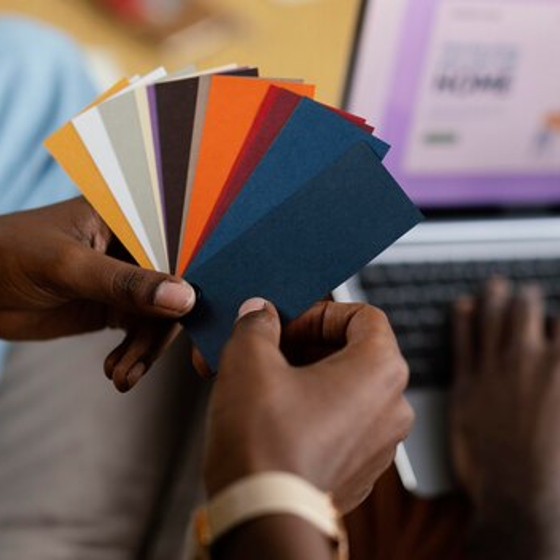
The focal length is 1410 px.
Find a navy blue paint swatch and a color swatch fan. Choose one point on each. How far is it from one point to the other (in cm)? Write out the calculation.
Navy blue paint swatch: pixel (303, 247), depth ≈ 52.1 cm
Color swatch fan: pixel (236, 190), depth ≈ 53.9 cm
Gap across the image ≈ 3.4 cm
Depth gap = 53.9 - 52.1 = 1.8 cm
Total distance = √(gap across the image² + depth gap²) = √(3.4² + 1.8²) = 3.8 cm
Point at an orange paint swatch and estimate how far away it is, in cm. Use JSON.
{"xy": [223, 147], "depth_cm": 54.5}
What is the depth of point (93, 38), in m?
1.02
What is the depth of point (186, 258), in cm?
54.3
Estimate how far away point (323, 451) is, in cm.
48.7
